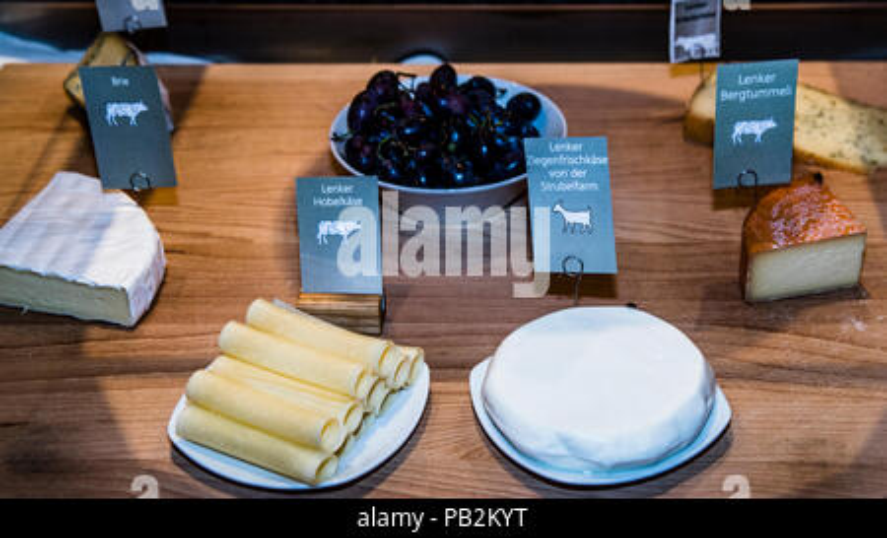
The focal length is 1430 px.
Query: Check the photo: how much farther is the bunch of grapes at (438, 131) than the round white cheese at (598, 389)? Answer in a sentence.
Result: Depth difference is 24.1 centimeters.
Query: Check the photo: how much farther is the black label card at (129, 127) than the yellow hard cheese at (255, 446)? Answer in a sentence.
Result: Depth difference is 25.1 centimeters.
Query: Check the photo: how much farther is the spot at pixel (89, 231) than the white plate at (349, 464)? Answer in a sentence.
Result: Depth difference is 18.7 centimeters.
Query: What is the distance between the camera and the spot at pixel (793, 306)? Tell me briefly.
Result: 123.1 centimeters, roughly.
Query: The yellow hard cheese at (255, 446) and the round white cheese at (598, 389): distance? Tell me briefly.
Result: Around 25.9 centimeters.
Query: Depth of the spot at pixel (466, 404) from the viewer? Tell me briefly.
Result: Approximately 115.0 centimeters.
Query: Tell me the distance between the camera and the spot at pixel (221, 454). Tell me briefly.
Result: 108.1 centimeters or so.
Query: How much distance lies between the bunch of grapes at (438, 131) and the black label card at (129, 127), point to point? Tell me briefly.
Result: Approximately 28.4 centimeters.
